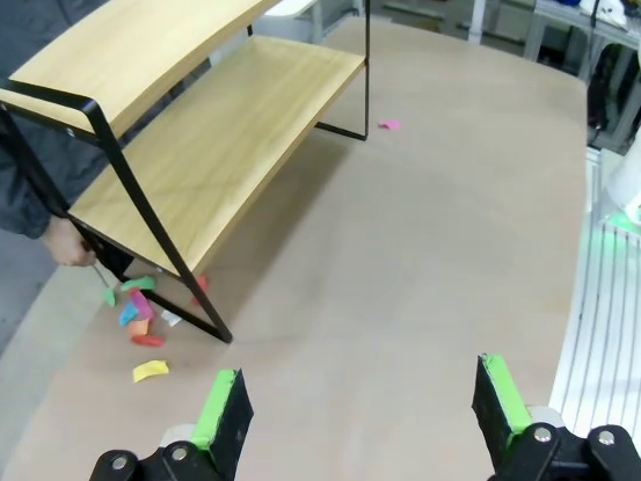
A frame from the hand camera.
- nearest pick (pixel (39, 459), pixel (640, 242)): Pixel (39, 459).
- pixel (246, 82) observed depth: 55 cm.
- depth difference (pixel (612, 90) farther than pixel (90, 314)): 49 cm.
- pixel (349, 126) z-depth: 72 cm.
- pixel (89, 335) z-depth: 52 cm.
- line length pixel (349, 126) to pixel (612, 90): 228 cm.
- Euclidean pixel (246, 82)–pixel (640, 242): 82 cm.
